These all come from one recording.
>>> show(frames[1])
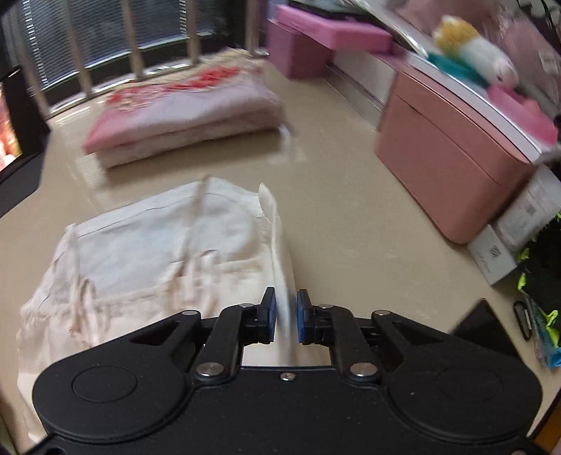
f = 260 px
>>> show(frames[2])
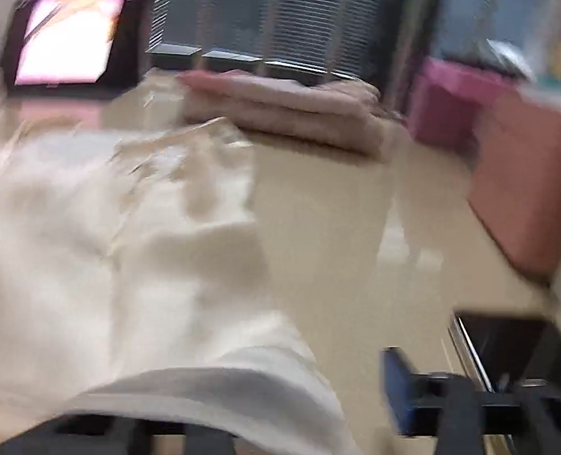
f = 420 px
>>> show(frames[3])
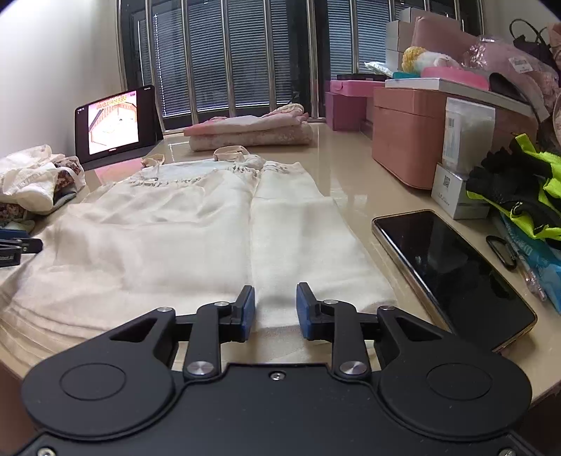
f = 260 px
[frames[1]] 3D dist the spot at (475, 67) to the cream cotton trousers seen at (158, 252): 0.39 m
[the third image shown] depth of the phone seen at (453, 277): 0.16 m
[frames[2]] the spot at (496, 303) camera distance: 0.24 m
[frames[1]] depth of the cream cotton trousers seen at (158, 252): 0.22 m
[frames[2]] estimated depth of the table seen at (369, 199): 0.37 m
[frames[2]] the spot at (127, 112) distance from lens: 0.56 m
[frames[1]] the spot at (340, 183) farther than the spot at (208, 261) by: 0.07 m
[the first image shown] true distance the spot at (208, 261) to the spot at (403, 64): 0.39 m
